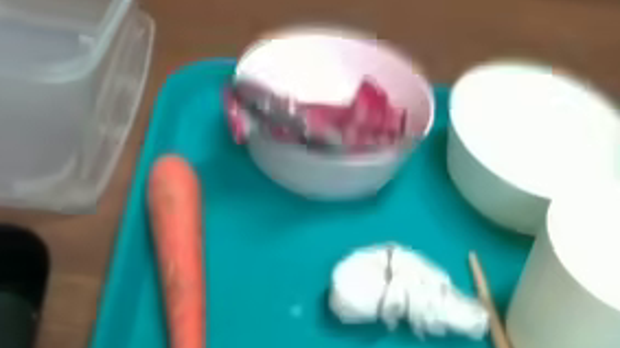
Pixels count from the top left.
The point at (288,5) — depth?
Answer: 56.1 cm
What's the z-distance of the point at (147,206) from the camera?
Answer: 38.9 cm
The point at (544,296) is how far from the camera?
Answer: 32.6 cm
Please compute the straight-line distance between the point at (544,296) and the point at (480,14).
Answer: 34.0 cm
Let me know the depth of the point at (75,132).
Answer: 35.4 cm
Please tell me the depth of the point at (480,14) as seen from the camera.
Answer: 60.2 cm
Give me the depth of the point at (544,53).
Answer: 57.3 cm
